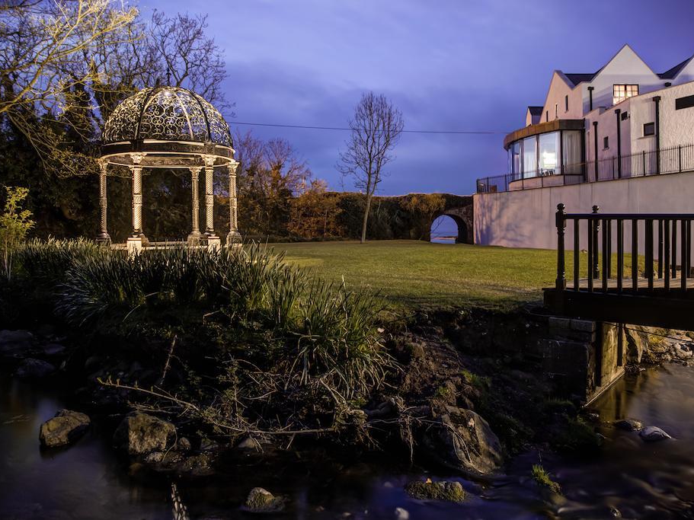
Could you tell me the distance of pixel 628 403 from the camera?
701 centimetres

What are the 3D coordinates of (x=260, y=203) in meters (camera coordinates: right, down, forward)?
(-5.46, -3.55, 33.95)

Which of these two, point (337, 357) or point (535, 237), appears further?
point (535, 237)

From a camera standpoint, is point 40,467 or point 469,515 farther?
point 40,467

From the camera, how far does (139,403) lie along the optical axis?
665 centimetres

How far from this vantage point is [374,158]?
33153mm

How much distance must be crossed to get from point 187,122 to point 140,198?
7.65 feet

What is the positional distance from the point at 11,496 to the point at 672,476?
6246 millimetres

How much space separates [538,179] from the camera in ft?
101

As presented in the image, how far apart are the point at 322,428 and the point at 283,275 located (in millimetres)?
2759

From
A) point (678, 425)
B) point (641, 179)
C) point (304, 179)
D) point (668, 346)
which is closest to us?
point (678, 425)

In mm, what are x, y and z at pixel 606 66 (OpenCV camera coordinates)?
(15040, -11203, 31203)

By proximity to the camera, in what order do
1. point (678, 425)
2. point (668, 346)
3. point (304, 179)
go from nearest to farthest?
point (678, 425) < point (668, 346) < point (304, 179)

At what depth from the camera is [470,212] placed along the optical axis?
3642 centimetres

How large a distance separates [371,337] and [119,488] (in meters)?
3.09

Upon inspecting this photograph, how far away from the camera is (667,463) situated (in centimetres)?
552

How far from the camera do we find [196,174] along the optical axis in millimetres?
16001

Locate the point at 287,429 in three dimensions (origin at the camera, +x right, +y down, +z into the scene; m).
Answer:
(-0.62, 1.78, 5.65)

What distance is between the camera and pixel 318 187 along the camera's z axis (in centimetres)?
3450

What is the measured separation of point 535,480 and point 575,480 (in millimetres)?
430

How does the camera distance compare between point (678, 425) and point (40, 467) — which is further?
point (678, 425)

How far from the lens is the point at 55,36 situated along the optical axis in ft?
31.8

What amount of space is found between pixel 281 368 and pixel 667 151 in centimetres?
2450
